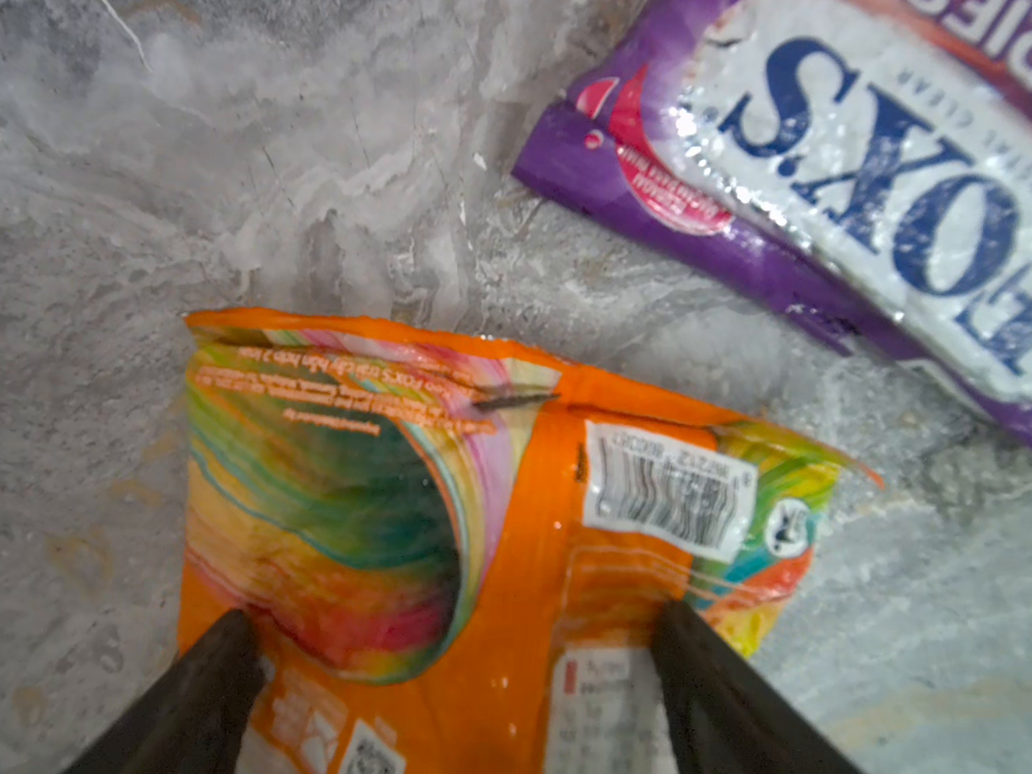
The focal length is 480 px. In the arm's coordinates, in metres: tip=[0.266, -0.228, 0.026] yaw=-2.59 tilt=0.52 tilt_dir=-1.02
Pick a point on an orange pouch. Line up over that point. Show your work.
Orange pouch: pixel (494, 531)
Spot straight below the gripper: (449, 636)
Error right in the image ≈ 0.007 m
Error up in the image ≈ 0.023 m
Image right, in the arm's axes = (cos(yaw), sin(yaw)) = (cos(-2.59), sin(-2.59)) = (-0.852, -0.524)
Image up, in the arm's axes = (-sin(yaw), cos(yaw)) = (0.524, -0.852)
Move = error right × image right + error up × image up = 0.007 × (-0.852, -0.524) + 0.023 × (0.524, -0.852) = (0.006, -0.023) m
New position = tip + move = (0.266, -0.228) + (0.006, -0.023) = (0.272, -0.251) m
Length of the move = √(0.006² + (-0.023)²) = 0.024 m
Lined up before the move (within 0.02 m)? 0.024 ≥ 0.02, so no
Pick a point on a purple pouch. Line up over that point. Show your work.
Purple pouch: pixel (897, 171)
Spot straight below the gripper: (449, 636)
Error right in the image ≈ 0.080 m
Error up in the image ≈ 0.081 m
Image right, in the arm's axes = (cos(yaw), sin(yaw)) = (cos(-2.59), sin(-2.59)) = (-0.852, -0.524)
Image up, in the arm's axes = (-sin(yaw), cos(yaw)) = (0.524, -0.852)
Move = error right × image right + error up × image up = 0.080 × (-0.852, -0.524) + 0.081 × (0.524, -0.852) = (-0.026, -0.111) m
New position = tip + move = (0.266, -0.228) + (-0.026, -0.111) = (0.240, -0.339) m
Length of the move = √((-0.026)² + (-0.111)²) = 0.114 m
Lined up before the move (within 0.02 m)? 0.114 ≥ 0.02, so no
